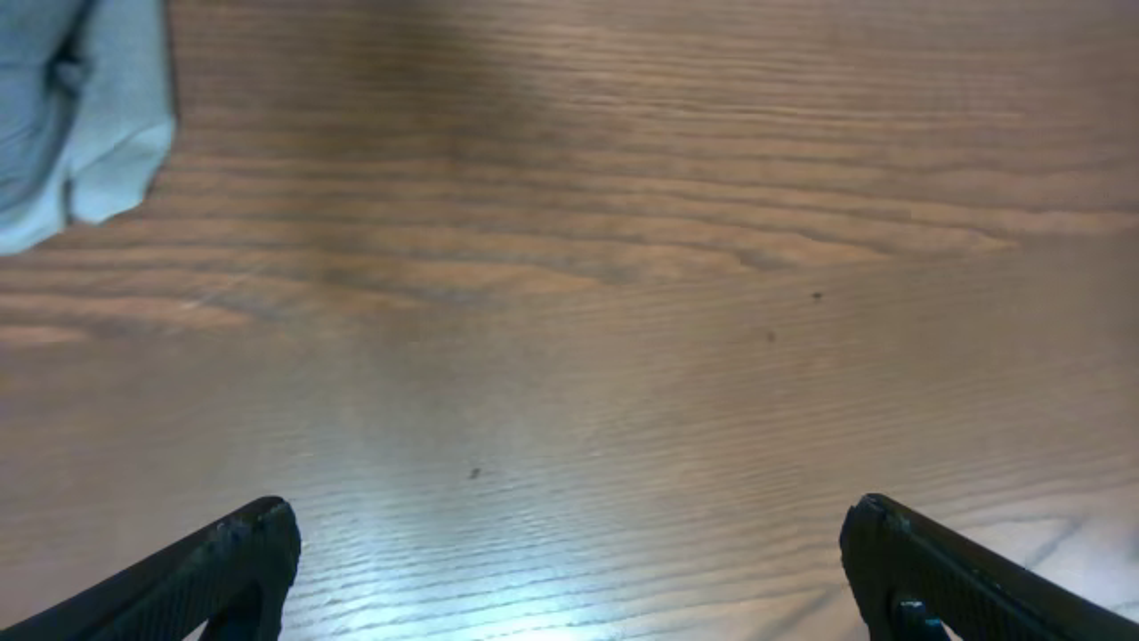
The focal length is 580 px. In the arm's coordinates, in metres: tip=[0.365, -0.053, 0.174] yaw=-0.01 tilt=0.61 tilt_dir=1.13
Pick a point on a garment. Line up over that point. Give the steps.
Garment: pixel (84, 63)
Where the gripper would land: (461, 424)
Error right in the image ≈ -0.150 m
Error up in the image ≈ 0.142 m
Image right, in the arm's axes = (cos(yaw), sin(yaw)) = (cos(-0.01), sin(-0.01)) = (1.000, -0.010)
Image up, in the arm's axes = (-sin(yaw), cos(yaw)) = (0.010, 1.000)
Move = error right × image right + error up × image up = -0.150 × (1.000, -0.010) + 0.142 × (0.010, 1.000) = (-0.149, 0.143) m
New position = tip + move = (0.365, -0.053) + (-0.149, 0.143) = (0.216, 0.090) m
Distance to move = √((-0.149)² + 0.143²) = 0.207 m
Lined up already (within 0.02 m)? 0.207 ≥ 0.02, so no
